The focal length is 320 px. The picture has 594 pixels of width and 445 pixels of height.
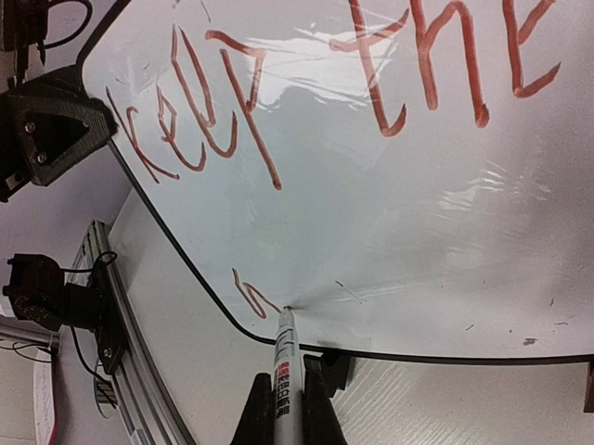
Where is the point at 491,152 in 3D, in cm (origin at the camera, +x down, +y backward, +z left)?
(-2.0, -7.5, -5.6)

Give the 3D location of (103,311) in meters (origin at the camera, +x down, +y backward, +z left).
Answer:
(0.127, -0.390, 0.266)

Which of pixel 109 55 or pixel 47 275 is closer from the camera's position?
pixel 109 55

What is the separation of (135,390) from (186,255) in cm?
25.3

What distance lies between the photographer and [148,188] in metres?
0.160

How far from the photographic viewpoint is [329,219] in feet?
0.387

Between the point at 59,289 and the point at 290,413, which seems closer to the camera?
the point at 290,413

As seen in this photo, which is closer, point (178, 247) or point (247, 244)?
point (247, 244)

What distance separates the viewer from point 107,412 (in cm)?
34.6

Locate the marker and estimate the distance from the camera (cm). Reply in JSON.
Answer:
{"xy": [284, 358], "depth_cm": 10.9}

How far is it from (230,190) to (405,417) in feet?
0.527

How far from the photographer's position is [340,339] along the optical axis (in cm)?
16.6

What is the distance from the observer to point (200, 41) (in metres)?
0.094

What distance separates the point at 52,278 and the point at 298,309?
0.358 meters

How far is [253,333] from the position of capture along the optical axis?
0.209 meters

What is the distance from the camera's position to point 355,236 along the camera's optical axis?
0.385 feet

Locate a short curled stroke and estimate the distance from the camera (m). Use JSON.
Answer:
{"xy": [248, 293], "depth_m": 0.178}

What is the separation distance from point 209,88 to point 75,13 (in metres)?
0.474

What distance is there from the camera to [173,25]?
93 millimetres
